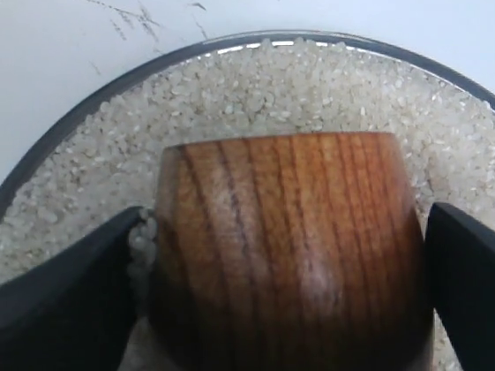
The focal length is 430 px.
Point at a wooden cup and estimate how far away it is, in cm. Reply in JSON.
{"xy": [288, 267], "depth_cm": 8.3}
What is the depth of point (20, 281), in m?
0.08
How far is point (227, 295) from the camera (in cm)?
8.3
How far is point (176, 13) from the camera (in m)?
0.24
